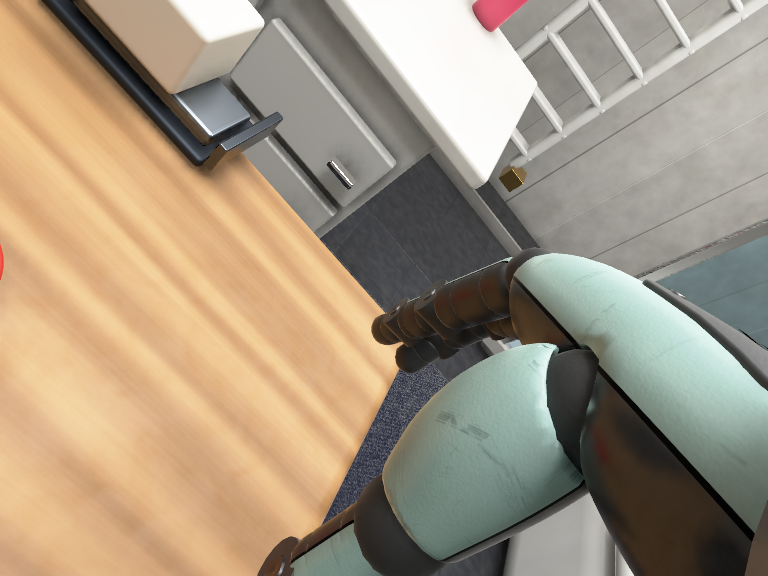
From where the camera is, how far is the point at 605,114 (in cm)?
271.8

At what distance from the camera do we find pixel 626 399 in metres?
0.065

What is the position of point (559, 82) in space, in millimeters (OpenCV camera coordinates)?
(928, -1087, 2713)

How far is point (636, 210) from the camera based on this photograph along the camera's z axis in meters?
2.932

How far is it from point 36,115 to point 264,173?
1.953ft

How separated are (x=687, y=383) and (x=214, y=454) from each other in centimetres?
36.6

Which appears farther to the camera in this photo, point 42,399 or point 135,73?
point 135,73

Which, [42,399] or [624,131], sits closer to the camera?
[42,399]

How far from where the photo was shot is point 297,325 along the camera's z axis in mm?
477

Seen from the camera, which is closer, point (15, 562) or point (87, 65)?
point (15, 562)

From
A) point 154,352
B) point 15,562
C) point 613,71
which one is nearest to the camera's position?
point 15,562

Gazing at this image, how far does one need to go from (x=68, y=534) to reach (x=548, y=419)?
0.325 m

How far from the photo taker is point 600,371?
72mm

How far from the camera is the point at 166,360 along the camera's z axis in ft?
1.236

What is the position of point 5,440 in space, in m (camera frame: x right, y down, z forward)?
(-0.215, 0.087, 0.292)

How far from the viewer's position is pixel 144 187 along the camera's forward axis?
1.397 ft

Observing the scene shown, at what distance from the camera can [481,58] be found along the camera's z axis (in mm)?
1047

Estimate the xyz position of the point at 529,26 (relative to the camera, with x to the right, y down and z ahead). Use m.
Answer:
(0.744, -1.337, 2.621)

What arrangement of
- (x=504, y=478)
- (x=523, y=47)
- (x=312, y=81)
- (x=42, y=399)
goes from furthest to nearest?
(x=523, y=47) → (x=312, y=81) → (x=42, y=399) → (x=504, y=478)

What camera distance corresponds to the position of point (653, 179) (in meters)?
2.809

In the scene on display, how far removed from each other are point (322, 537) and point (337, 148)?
847mm

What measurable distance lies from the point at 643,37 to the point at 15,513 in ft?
9.680

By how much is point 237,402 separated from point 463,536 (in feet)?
1.149
